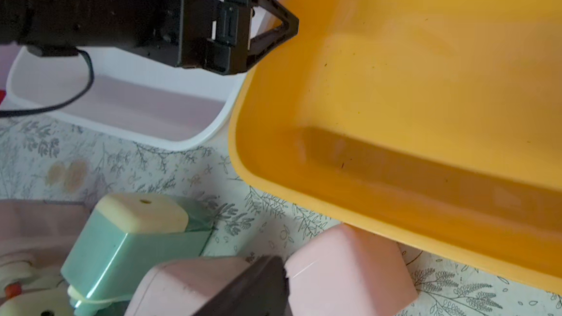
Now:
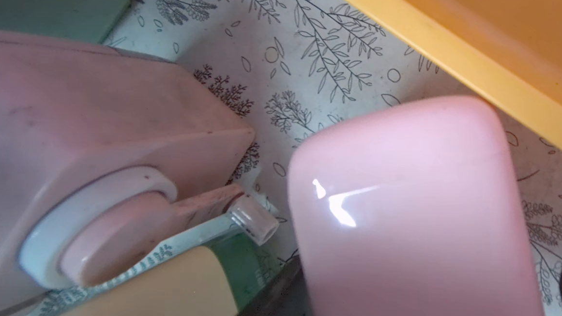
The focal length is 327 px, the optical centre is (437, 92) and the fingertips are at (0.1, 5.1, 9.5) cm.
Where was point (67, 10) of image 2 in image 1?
[185, 245]
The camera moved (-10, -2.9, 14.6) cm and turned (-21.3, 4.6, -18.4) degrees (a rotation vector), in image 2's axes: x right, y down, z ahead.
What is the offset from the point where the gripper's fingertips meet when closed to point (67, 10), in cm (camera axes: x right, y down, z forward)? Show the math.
Same point in image 1: (185, 245)
Lens distortion: small
Without the rotation = (185, 245) rotated by (21.3, -4.6, 18.4) degrees = (139, 31)
Parallax in x = 139 - 67 = 72 px
Pixels from centre = 139 - 437 = -298 px
Depth = (focal length · move right - pixels from centre · move ahead) / parallax = (327 · (-10) - (-298) · 14.6) / 72 = (-3270 - (-4350.8)) / 72 = 1080.8 / 72 = 15.0 cm
Right of the camera ≈ -17.1 cm
Down from the camera ≈ -3.5 cm
Offset = (right, down, depth) - fingertips = (-17.1, -3.5, 15.0) - (0.1, 5.1, 9.5) = (-17.2, -8.6, 5.5) cm
Would the fingertips close on that exact spot? no
